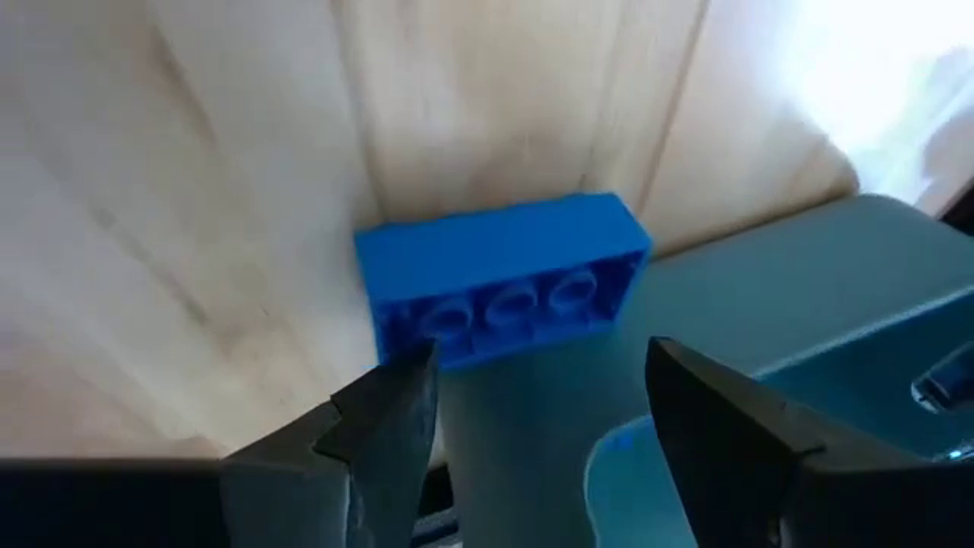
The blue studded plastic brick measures 1.4 inches across.
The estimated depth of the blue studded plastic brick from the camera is 4.1 inches.
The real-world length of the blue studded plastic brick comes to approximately 2.5 inches.
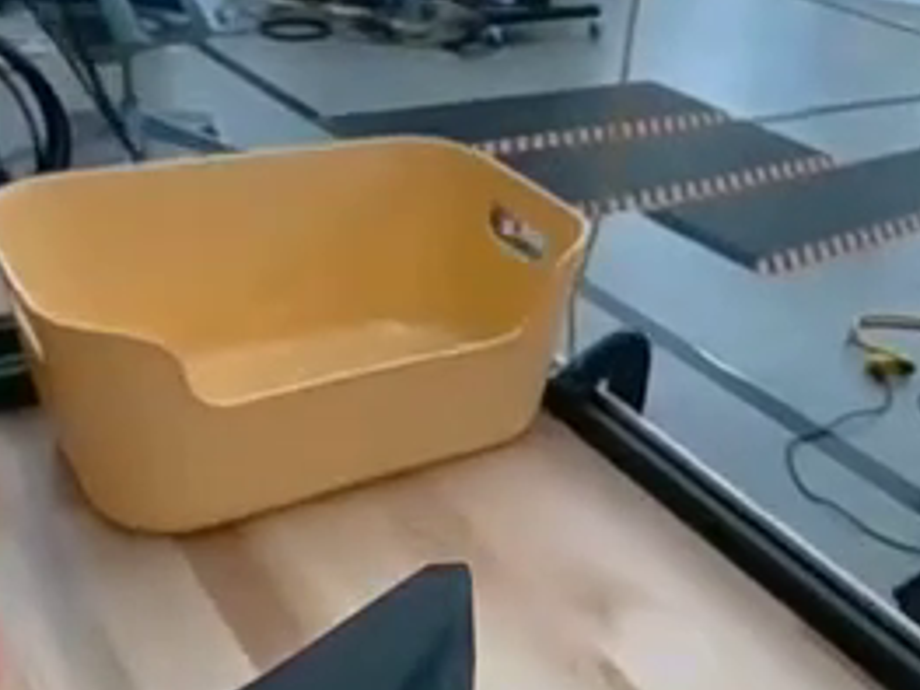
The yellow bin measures 9.8 inches across.
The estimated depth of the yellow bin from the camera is 26.6 inches.
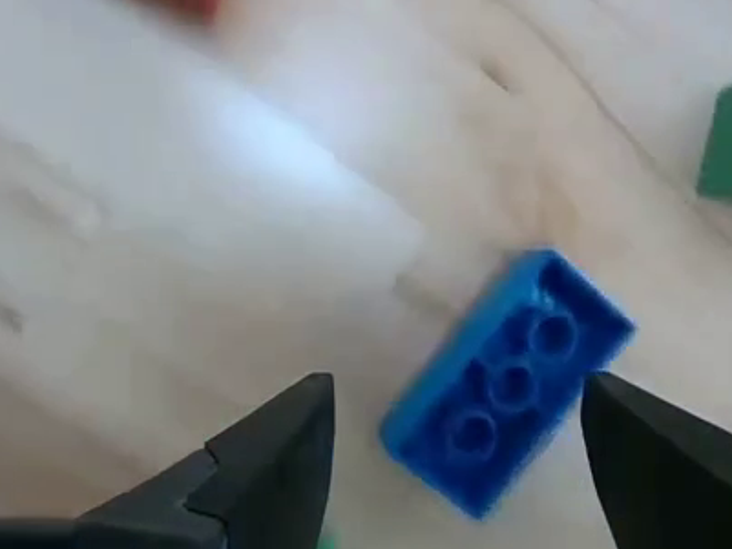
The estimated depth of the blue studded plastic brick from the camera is 6.0 inches.
